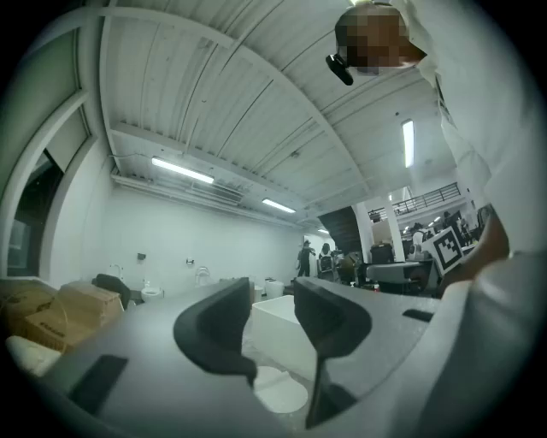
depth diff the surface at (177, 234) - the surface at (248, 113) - 1.3 meters.
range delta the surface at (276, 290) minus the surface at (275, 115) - 2.0 meters.
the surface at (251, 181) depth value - 2.6 meters.
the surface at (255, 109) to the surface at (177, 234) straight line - 3.1 meters.
